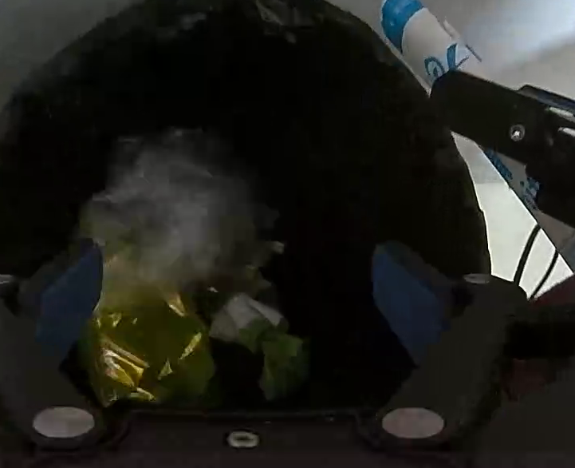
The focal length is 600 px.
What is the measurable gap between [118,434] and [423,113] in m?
0.318

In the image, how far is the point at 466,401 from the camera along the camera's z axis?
0.233 feet

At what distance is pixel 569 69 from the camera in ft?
1.612

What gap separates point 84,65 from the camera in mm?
306

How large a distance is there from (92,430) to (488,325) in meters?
0.060

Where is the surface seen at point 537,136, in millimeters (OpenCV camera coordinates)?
(65, -22, 143)

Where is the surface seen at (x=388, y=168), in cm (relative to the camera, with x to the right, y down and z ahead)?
(6.5, -4.1, 37.8)

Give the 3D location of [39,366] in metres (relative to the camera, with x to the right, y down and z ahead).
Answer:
(-0.033, 0.019, 0.075)

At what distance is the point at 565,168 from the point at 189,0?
25.6 centimetres

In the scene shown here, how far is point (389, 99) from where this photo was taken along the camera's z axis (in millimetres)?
364

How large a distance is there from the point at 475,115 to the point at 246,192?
9.89 inches

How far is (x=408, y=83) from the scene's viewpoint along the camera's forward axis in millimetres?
353

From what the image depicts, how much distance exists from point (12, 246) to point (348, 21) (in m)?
0.240

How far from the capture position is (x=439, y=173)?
13.86 inches

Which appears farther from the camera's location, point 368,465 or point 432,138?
point 432,138

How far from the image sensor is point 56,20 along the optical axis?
342 millimetres

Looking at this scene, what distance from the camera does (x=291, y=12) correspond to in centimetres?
34.2

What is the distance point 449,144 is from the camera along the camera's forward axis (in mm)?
343
